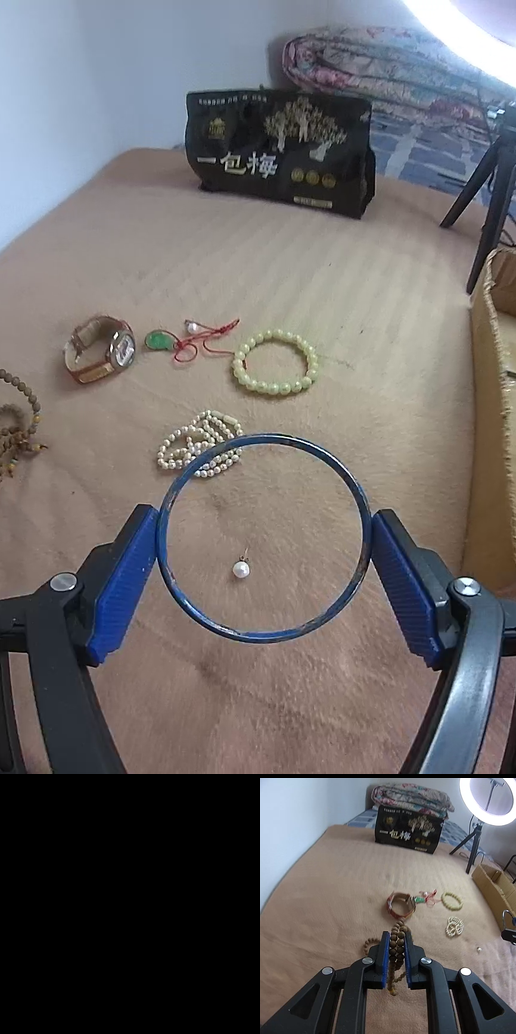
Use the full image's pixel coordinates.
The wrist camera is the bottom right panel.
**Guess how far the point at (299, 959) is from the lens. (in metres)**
About 0.171 metres.

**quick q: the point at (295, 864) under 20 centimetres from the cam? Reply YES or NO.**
NO

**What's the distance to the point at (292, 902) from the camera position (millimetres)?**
Somewhere near 234 millimetres.

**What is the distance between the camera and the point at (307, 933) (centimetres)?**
20.2 centimetres, roughly.

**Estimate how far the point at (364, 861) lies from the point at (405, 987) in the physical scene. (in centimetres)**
The distance is about 32.9 centimetres.

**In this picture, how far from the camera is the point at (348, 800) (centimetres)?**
It's 54.4 centimetres away.

